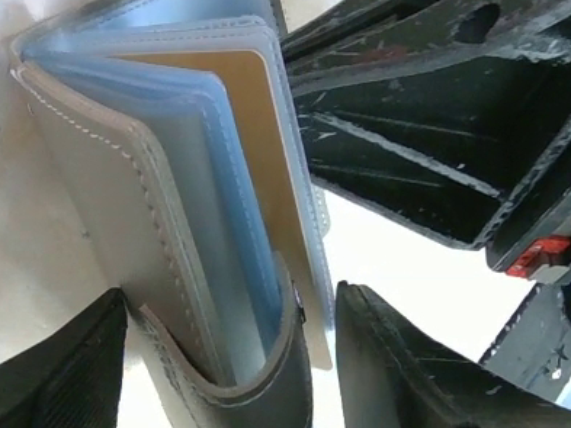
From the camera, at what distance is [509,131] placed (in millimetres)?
147

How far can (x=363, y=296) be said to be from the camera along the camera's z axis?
141mm

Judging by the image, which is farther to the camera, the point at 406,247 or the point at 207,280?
the point at 406,247

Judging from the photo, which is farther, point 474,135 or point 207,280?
point 474,135

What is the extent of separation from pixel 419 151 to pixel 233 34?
0.058 metres

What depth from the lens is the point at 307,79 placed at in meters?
0.142

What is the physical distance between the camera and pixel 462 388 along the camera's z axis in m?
0.094

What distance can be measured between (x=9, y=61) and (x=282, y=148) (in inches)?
2.78

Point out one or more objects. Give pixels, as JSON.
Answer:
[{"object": "card holder", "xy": [95, 176]}]

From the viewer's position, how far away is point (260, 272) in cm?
10.8

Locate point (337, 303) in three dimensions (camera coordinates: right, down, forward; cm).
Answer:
(1.2, 2.1, 15.0)

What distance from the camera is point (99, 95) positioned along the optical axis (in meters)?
0.103

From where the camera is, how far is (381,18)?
140 millimetres

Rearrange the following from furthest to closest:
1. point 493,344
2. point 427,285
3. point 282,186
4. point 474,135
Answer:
point 493,344 → point 427,285 → point 474,135 → point 282,186

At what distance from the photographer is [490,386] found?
9.6cm

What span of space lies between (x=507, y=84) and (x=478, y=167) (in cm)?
2.0

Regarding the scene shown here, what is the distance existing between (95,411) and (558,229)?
10.4 centimetres

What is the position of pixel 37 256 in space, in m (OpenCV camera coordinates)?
(-0.064, 0.011, 0.158)
